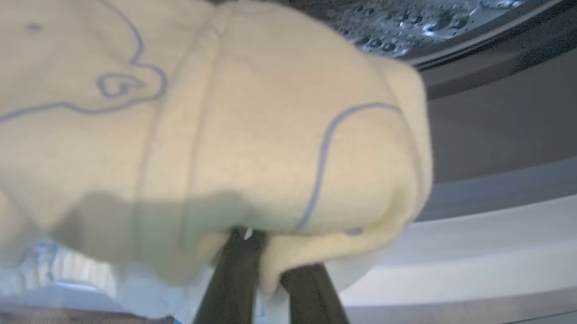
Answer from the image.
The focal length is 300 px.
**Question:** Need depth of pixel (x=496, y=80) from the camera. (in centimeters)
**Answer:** 12 centimeters.

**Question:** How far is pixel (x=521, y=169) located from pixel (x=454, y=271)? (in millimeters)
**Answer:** 94 millimeters.

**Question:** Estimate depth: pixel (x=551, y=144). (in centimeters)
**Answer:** 10 centimeters.

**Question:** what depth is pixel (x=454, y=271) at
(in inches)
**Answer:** 7 inches.

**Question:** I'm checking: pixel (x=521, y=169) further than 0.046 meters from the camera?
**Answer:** Yes.

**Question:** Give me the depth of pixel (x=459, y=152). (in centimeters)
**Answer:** 11 centimeters.

